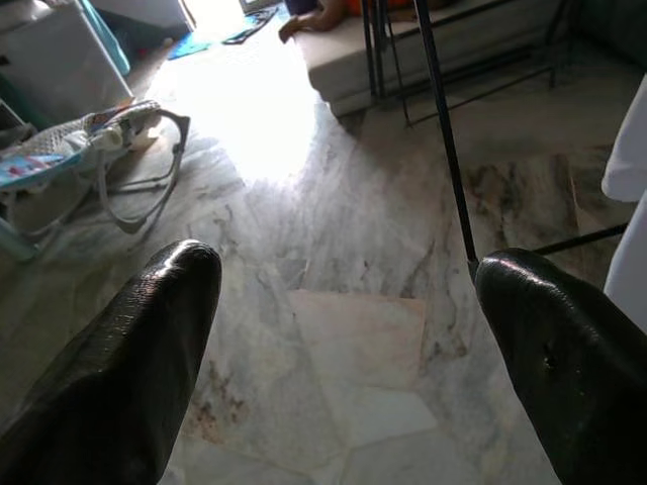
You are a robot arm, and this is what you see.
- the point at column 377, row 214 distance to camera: 42.6 inches
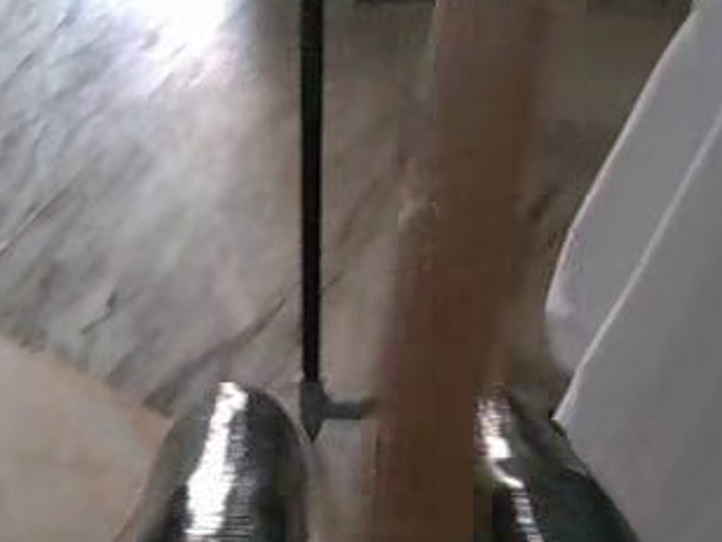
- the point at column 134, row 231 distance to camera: 39.2 inches
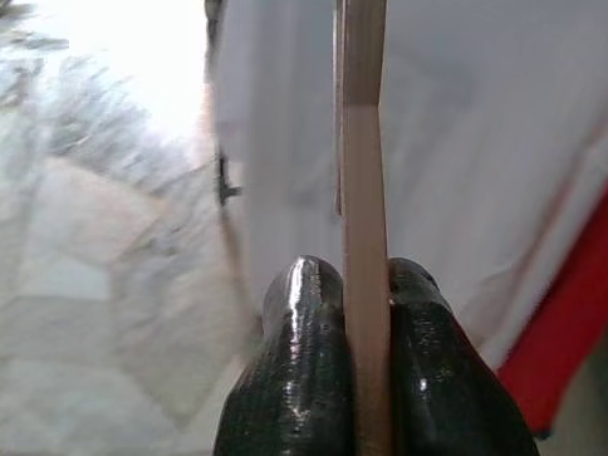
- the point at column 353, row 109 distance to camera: 3.3 inches
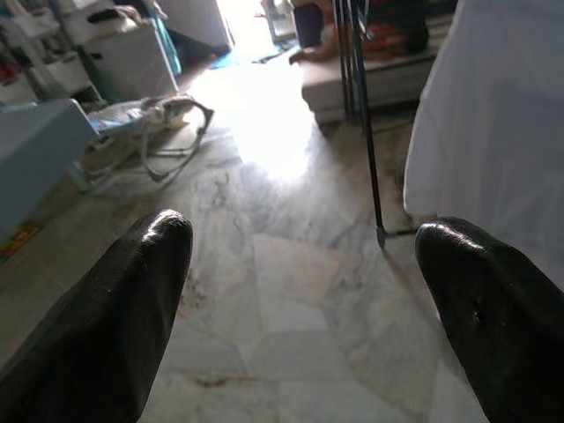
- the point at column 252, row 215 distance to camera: 51.4 inches
